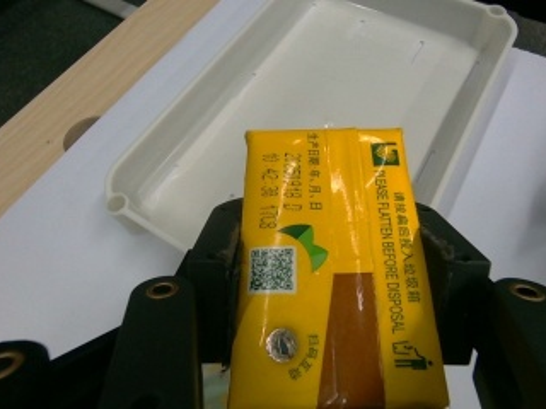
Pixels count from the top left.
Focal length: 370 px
depth from camera for the yellow drink carton @ (336, 273)
3.2 inches
Would the spot at (69, 169) be more than 8.3 inches from the camera in this shot? Return a boolean.
True
Which is the far one, the spot at (461, 161) or the spot at (181, 19)?
The spot at (181, 19)
Can you tell if the spot at (270, 239) is closer to the camera than the spot at (33, 80)? Return a boolean.
True
Camera distance of the spot at (63, 38)?
57.7 inches
How far from the camera would you say the spot at (186, 174) is?
11.9 inches
How far is the spot at (69, 169) to the yellow drink carton @ (336, 273)?
11.7 inches
Please give distance of the spot at (461, 161) from the spot at (181, 19).
13.1 inches
